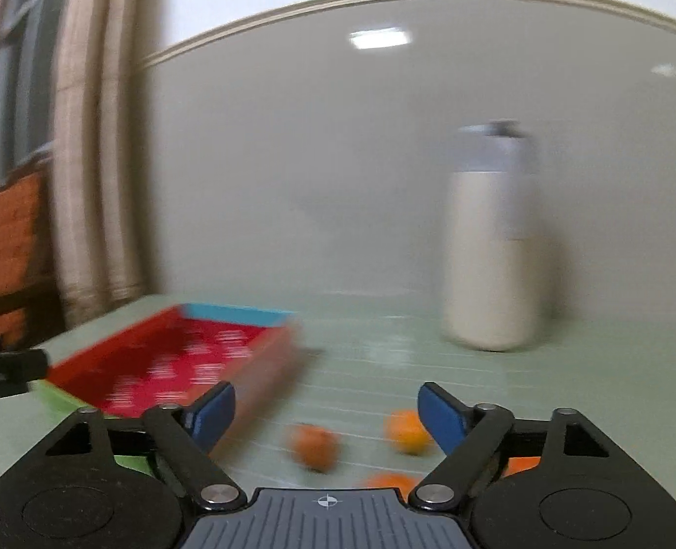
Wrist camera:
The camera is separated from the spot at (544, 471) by 2 inches.
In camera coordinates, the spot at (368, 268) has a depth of 23 inches.
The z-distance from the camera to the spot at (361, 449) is 10 inches.
